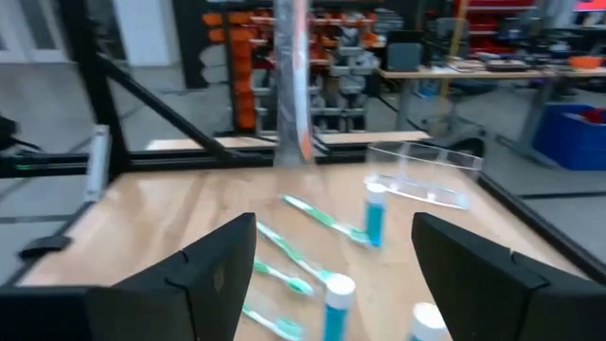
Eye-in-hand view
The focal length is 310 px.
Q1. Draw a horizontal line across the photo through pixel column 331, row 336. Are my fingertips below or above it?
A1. Above.

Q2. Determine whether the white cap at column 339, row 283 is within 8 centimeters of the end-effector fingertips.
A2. No.

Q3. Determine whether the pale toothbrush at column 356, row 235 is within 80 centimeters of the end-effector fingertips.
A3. Yes.

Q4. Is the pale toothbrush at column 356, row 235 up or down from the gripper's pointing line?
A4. Down.

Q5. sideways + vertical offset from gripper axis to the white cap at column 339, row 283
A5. Right 1.9 centimeters, down 12.9 centimeters.

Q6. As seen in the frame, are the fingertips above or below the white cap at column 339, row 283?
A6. Above.

